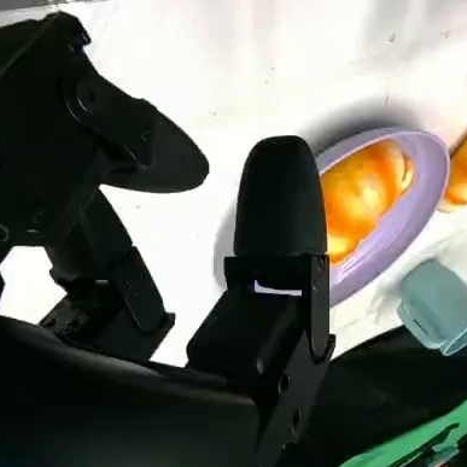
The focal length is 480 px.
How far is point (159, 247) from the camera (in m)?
0.29
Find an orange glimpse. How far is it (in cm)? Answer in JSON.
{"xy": [365, 184], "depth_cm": 29.6}
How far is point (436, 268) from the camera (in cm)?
55.4
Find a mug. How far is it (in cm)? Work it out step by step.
Pixel: (444, 314)
Edge pixels: (413, 334), (465, 282)
Size in pixels = √((465 − 413)² + (334 − 282)²) = 74 px
True size ≈ 8.3 cm
Distance from the camera = focal length × true size ÷ size in pixels = 480 × 8.3 ÷ 74 = 53.8 cm
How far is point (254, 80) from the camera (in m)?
0.24
